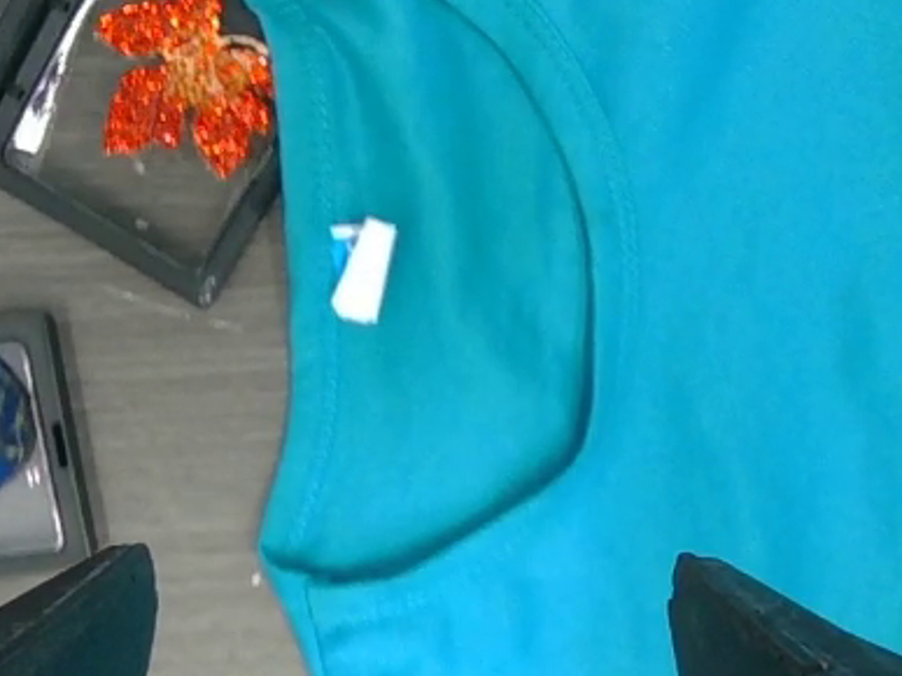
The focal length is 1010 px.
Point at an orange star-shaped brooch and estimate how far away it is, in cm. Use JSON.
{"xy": [210, 80], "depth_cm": 24.1}
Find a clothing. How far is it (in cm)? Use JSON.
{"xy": [889, 189], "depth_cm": 26.8}
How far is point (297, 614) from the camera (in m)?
0.282
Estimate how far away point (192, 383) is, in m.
0.273
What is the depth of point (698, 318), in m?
0.273
